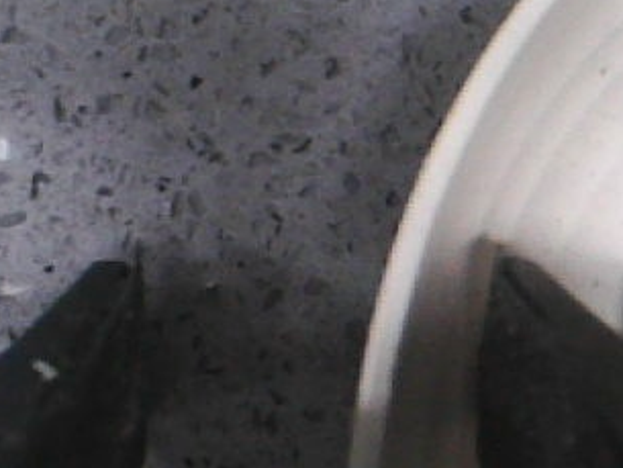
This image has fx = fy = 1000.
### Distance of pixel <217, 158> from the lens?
130mm

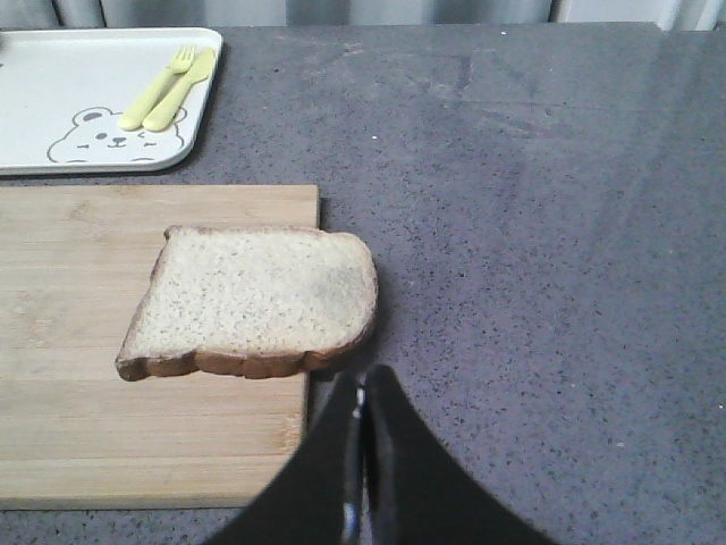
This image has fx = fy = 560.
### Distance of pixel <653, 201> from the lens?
444mm

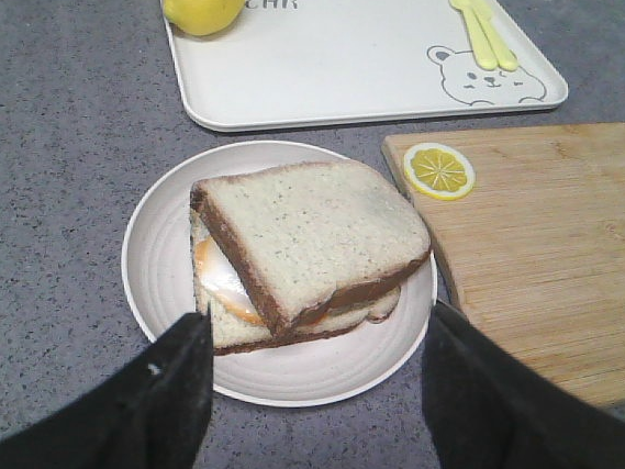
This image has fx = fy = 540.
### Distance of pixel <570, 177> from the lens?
446mm

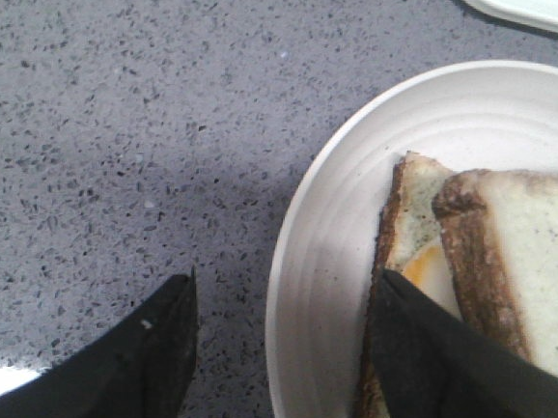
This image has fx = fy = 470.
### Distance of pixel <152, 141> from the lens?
176mm

